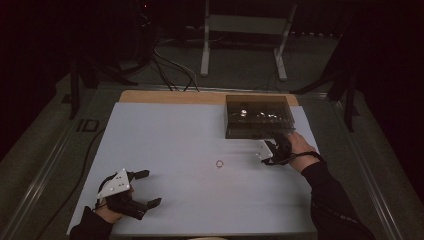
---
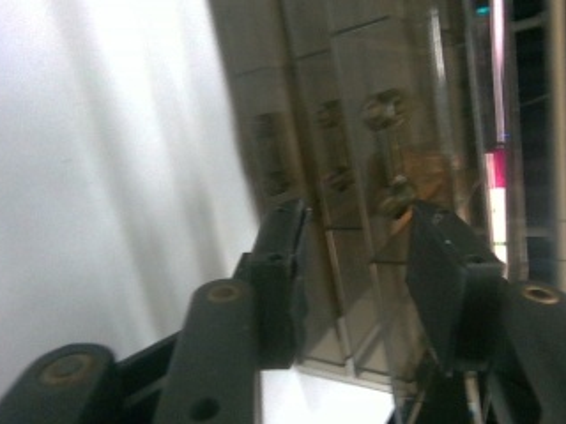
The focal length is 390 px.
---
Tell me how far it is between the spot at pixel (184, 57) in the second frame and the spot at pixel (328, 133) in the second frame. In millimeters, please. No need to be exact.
66
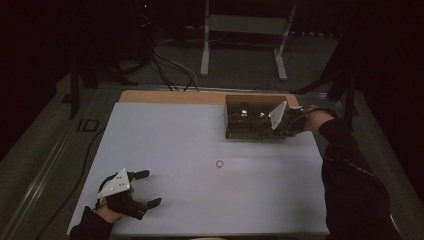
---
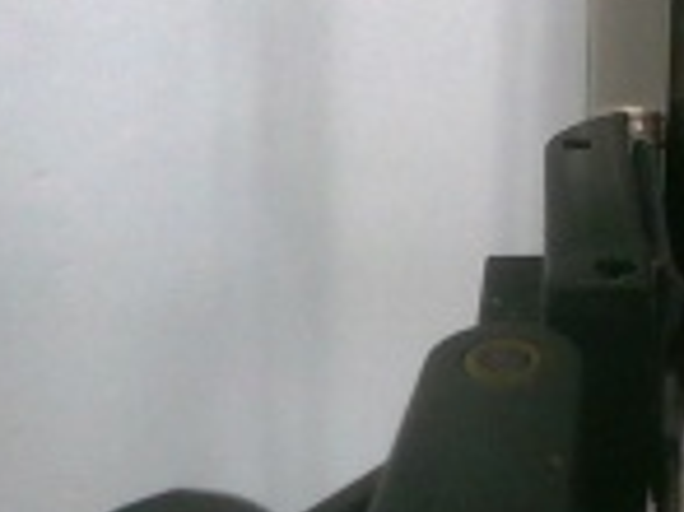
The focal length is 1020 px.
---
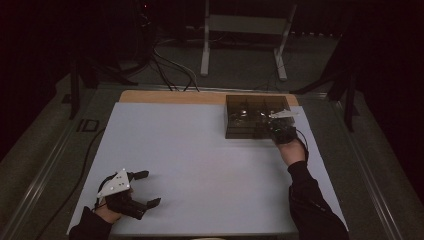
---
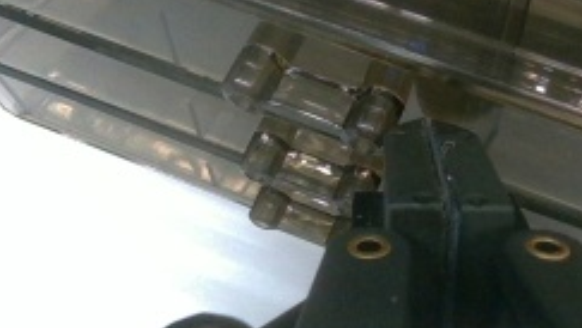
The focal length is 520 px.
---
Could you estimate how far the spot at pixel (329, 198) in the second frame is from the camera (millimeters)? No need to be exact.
161
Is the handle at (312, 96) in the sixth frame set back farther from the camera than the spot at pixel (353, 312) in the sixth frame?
Yes
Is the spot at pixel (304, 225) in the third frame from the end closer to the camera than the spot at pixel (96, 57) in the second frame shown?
No
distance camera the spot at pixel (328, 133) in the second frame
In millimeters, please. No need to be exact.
153
